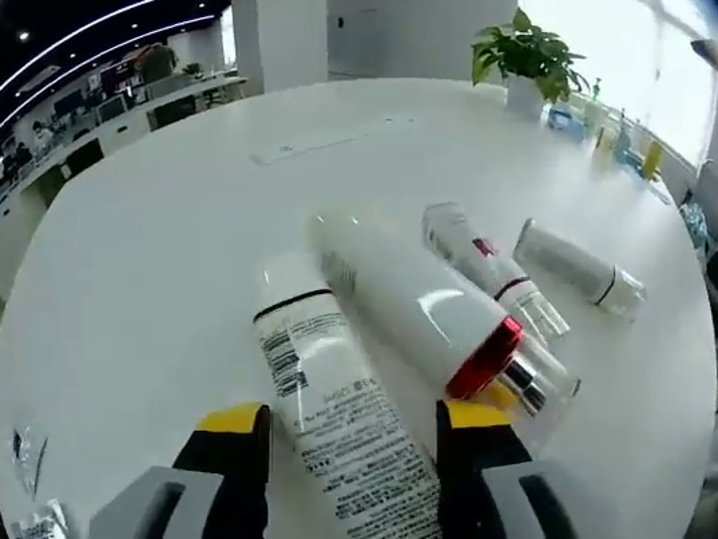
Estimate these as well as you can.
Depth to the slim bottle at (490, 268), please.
0.146 m
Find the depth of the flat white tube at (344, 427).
0.089 m
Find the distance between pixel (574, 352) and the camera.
0.133 m
